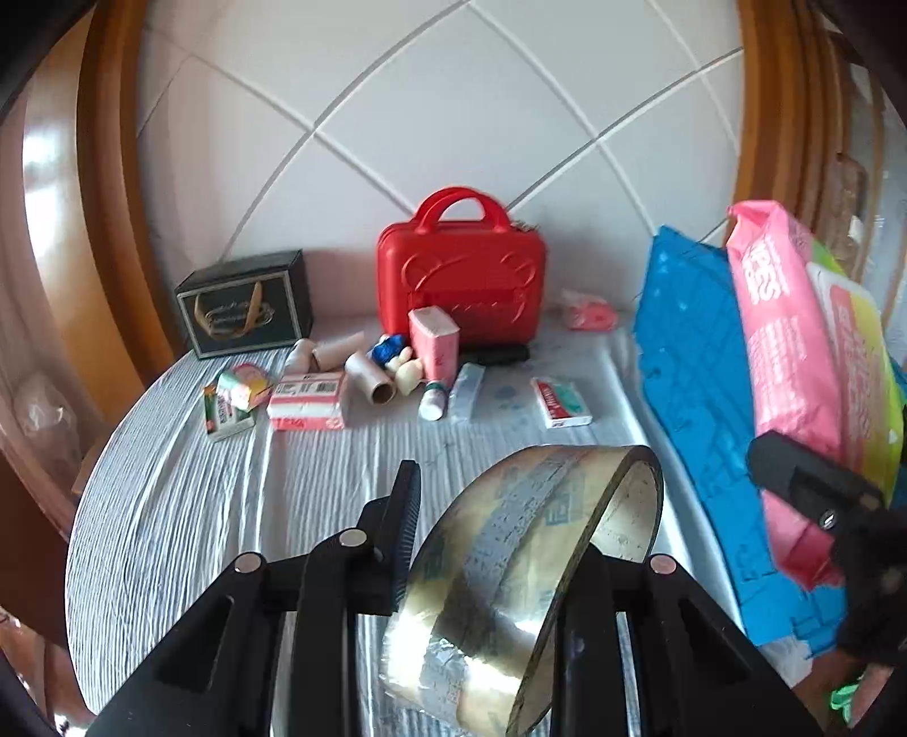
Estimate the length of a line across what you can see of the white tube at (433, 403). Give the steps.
Physical size ~ 6.3 cm
Endpoints: (428, 421), (441, 382)
Apparent size = sqrt((441 - 428)**2 + (421 - 382)**2) = 41 px
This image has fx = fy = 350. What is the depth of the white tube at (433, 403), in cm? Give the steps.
Depth = focal length * physical size / apparent size = 350 * 6.3 / 41 = 53.8 cm
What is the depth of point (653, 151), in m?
0.583
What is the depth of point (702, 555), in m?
0.313
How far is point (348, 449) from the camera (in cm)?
47.0
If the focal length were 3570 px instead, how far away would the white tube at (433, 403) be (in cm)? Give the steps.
Depth = focal length * physical size / apparent size = 3570 * 6.3 / 41 = 548.6 cm
